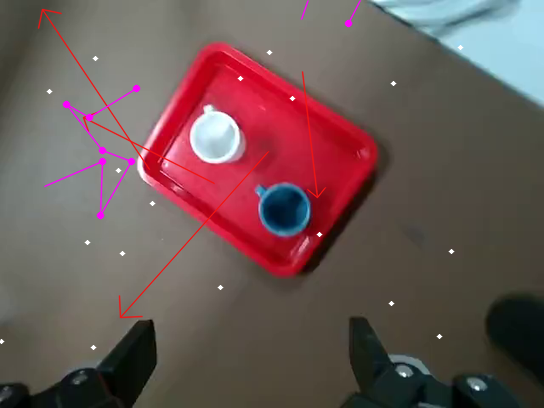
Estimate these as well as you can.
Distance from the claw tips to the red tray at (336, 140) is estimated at 0.426 m.
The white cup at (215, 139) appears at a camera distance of 0.508 m.
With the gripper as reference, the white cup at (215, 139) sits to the left.
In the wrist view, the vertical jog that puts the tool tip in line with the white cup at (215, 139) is 0.114 m up.
